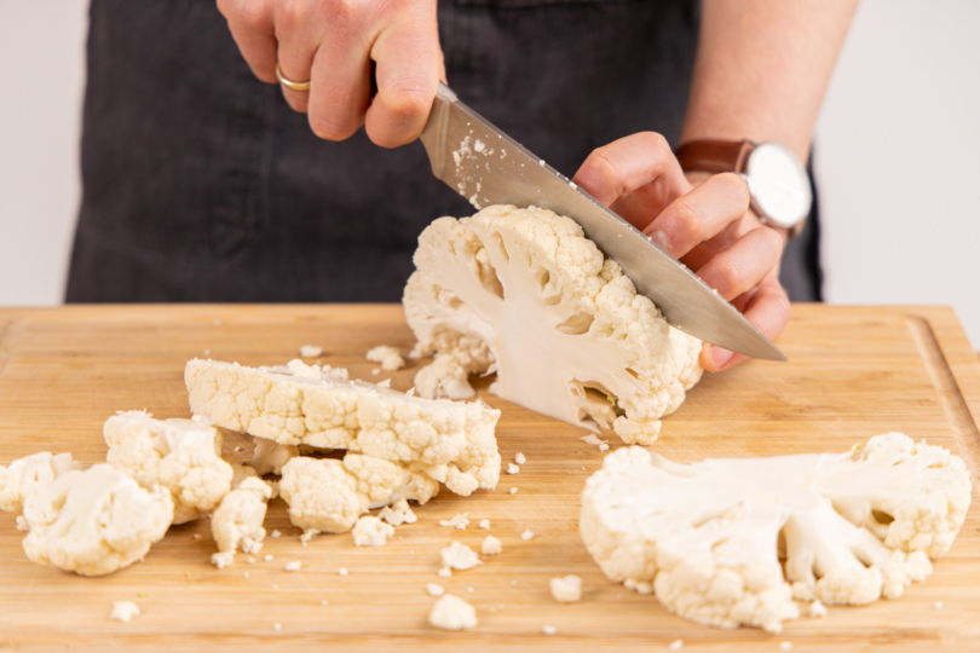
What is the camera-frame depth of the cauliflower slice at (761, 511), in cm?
86.2
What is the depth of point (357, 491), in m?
0.883
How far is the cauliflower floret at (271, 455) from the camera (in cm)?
91.9
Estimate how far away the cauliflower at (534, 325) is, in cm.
95.3
